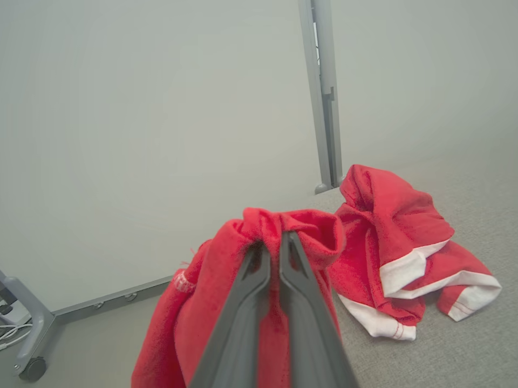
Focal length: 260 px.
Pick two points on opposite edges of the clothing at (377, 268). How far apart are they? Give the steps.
Physical span ~ 13.2 cm
Edges: (340, 298), (442, 217)
Span in the image = sqrt((442 - 340)**2 + (298 - 217)**2) = 130 px
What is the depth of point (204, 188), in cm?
74.3
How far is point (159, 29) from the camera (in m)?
0.547
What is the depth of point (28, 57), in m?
0.514
